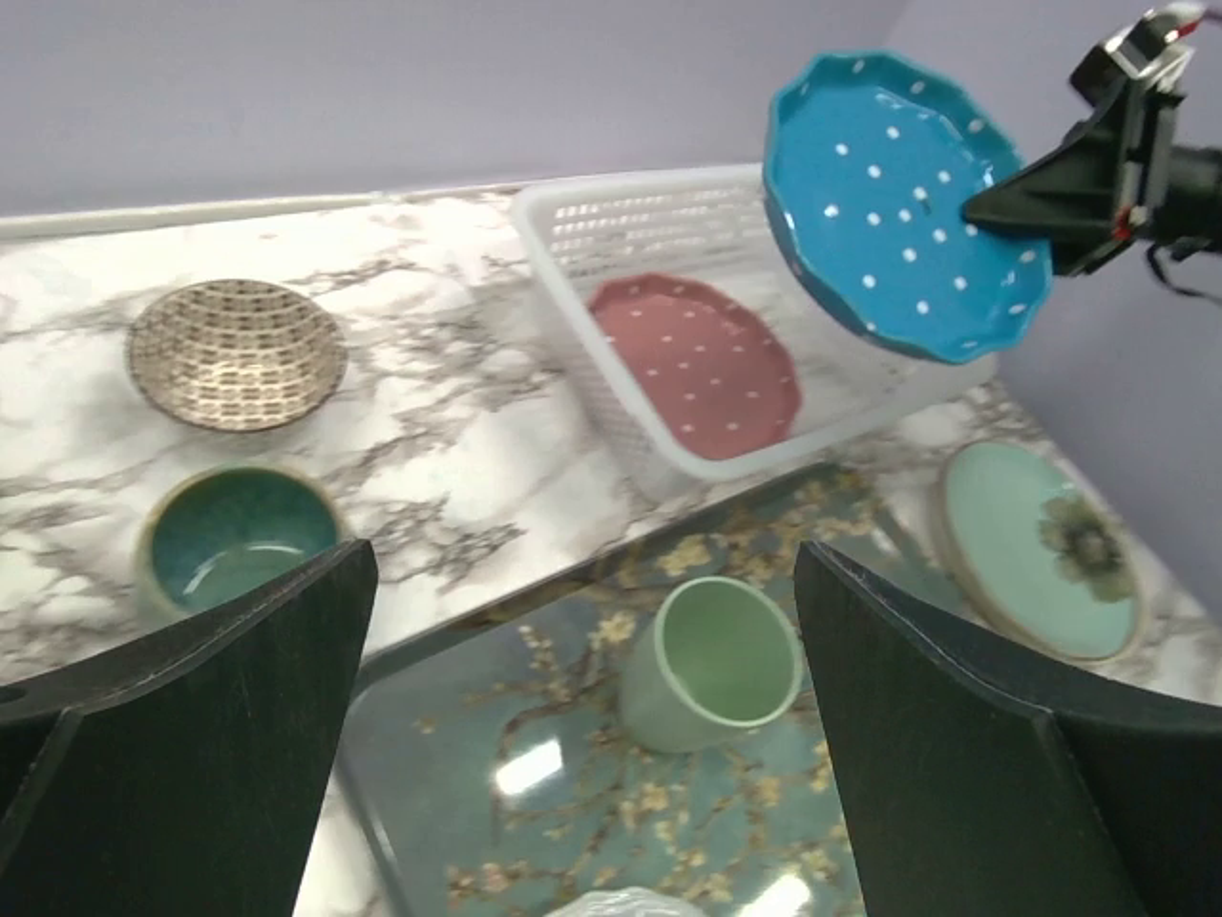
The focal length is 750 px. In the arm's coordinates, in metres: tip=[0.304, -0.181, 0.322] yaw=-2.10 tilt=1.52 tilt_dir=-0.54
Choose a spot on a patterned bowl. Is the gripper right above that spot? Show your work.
Patterned bowl: pixel (231, 354)
Spot straight below the gripper: (435, 842)
Gap right in the picture ≈ -0.172 m
Gap up in the picture ≈ 0.272 m
Picture right, in the arm's axes = (cos(yaw), sin(yaw)) = (cos(-2.10), sin(-2.10)) = (-0.505, -0.863)
Picture up, in the arm's axes = (-sin(yaw), cos(yaw)) = (0.863, -0.505)
Move = gap right × picture right + gap up × picture up = -0.172 × (-0.505, -0.863) + 0.272 × (0.863, -0.505) = (0.322, 0.011) m
New position = tip + move = (0.304, -0.181) + (0.322, 0.011) = (0.626, -0.170) m
Length of the move = √(0.322² + 0.011²) = 0.322 m
Lined up (within 0.02 m)? 0.322 ≥ 0.02, so no
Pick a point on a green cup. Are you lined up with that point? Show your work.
Green cup: pixel (715, 667)
Spot straight below the gripper: (435, 842)
Gap right in the picture ≈ 0.142 m
Gap up in the picture ≈ 0.092 m
Picture right, in the arm's axes = (cos(yaw), sin(yaw)) = (cos(-2.10), sin(-2.10)) = (-0.505, -0.863)
Picture up, in the arm's axes = (-sin(yaw), cos(yaw)) = (0.863, -0.505)
Move = gap right × picture right + gap up × picture up = 0.142 × (-0.505, -0.863) + 0.092 × (0.863, -0.505) = (0.008, -0.169) m
New position = tip + move = (0.304, -0.181) + (0.008, -0.169) = (0.312, -0.350) m
Length of the move = √(0.008² + (-0.169)²) = 0.169 m
Lined up (within 0.02 m)? 0.169 ≥ 0.02, so no
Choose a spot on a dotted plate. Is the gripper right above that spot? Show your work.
Dotted plate: pixel (881, 148)
Spot straight below the gripper: (435, 842)
Gap right in the picture ≈ 0.191 m
Gap up in the picture ≈ 0.348 m
Picture right, in the arm's axes = (cos(yaw), sin(yaw)) = (cos(-2.10), sin(-2.10)) = (-0.505, -0.863)
Picture up, in the arm's axes = (-sin(yaw), cos(yaw)) = (0.863, -0.505)
Move = gap right × picture right + gap up × picture up = 0.191 × (-0.505, -0.863) + 0.348 × (0.863, -0.505) = (0.204, -0.341) m
New position = tip + move = (0.304, -0.181) + (0.204, -0.341) = (0.508, -0.522) m
Length of the move = √(0.204² + (-0.341)²) = 0.397 m
Lined up (within 0.02 m)? 0.397 ≥ 0.02, so no
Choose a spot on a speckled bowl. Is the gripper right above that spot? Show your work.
Speckled bowl: pixel (235, 526)
Spot straight below the gripper: (435, 842)
Gap right in the picture ≈ -0.131 m
Gap up in the picture ≈ 0.140 m
Picture right, in the arm's axes = (cos(yaw), sin(yaw)) = (cos(-2.10), sin(-2.10)) = (-0.505, -0.863)
Picture up, in the arm's axes = (-sin(yaw), cos(yaw)) = (0.863, -0.505)
Move = gap right × picture right + gap up × picture up = -0.131 × (-0.505, -0.863) + 0.140 × (0.863, -0.505) = (0.187, 0.042) m
New position = tip + move = (0.304, -0.181) + (0.187, 0.042) = (0.491, -0.139) m
Length of the move = √(0.187² + 0.042²) = 0.192 m
Lined up (within 0.02 m)? 0.192 ≥ 0.02, so no
